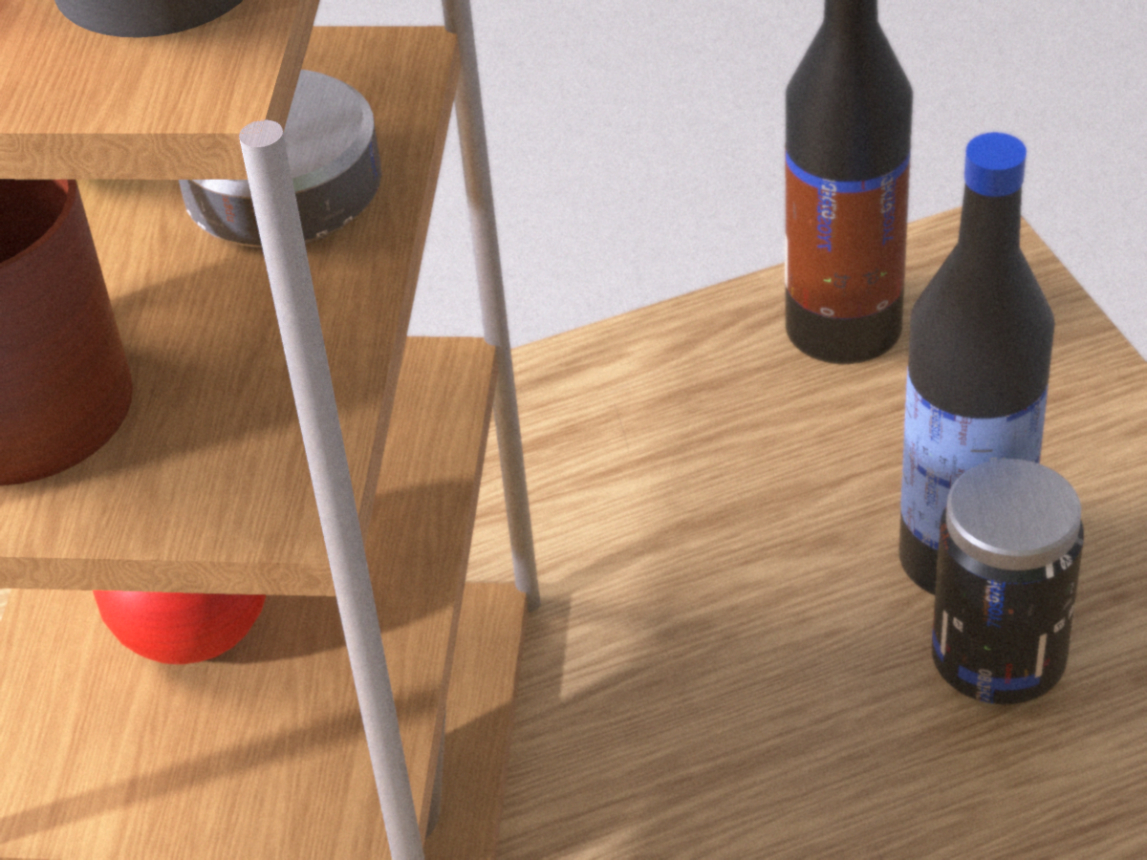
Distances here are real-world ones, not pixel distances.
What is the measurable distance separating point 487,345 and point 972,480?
268 mm

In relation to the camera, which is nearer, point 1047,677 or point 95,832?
point 95,832

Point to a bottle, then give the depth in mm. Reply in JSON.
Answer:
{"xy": [973, 354], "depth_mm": 1205}

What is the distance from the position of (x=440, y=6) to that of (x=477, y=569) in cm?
173.3

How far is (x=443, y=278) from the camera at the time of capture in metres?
2.616

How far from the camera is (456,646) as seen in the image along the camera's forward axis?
4.322ft

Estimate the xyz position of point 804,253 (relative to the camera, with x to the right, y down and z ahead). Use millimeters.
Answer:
(143, -109, 1433)

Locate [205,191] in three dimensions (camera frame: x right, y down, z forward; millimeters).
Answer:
(-151, -98, 949)

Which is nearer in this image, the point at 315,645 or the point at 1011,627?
the point at 315,645

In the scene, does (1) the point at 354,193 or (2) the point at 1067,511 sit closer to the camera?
(1) the point at 354,193

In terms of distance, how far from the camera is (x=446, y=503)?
1.126 m

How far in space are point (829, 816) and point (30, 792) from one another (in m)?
0.439

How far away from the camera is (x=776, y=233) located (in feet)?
8.637

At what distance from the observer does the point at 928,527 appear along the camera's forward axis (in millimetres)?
1308

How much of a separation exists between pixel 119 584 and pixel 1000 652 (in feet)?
1.836

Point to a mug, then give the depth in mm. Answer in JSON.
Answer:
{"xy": [54, 334], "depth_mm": 842}

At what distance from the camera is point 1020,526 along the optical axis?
1207 millimetres

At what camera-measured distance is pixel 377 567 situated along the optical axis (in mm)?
1100

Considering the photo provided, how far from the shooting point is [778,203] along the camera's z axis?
8.760 feet
